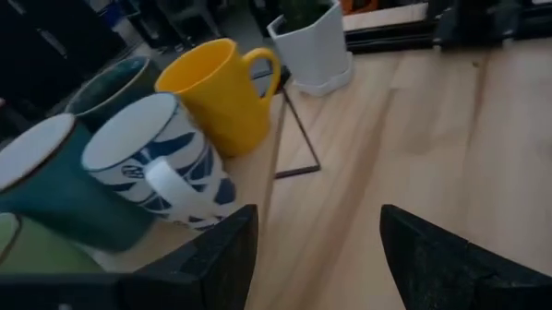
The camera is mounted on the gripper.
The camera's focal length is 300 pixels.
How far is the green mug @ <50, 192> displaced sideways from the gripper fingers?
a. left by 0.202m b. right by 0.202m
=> a
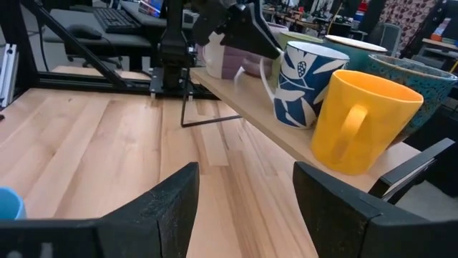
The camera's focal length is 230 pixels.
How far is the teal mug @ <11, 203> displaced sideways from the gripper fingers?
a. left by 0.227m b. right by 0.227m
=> a
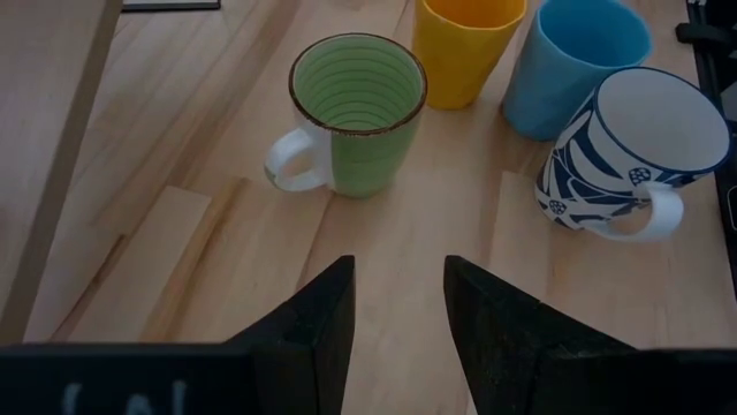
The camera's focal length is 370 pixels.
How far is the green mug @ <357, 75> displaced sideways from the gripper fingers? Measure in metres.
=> left by 0.020m
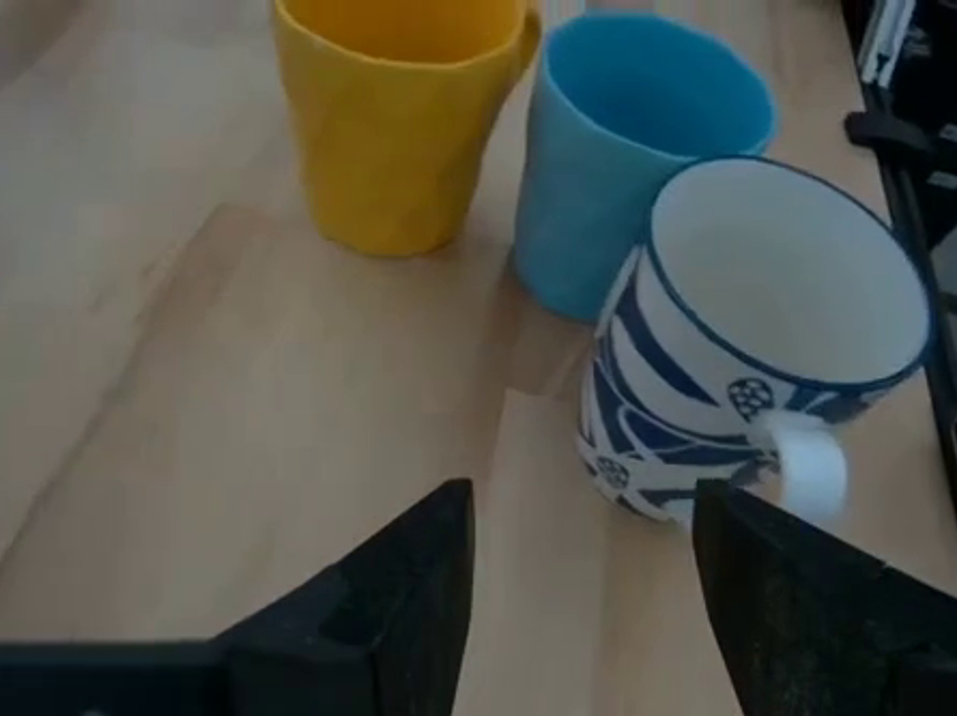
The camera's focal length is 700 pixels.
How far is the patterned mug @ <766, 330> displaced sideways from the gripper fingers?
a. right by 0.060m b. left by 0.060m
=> a
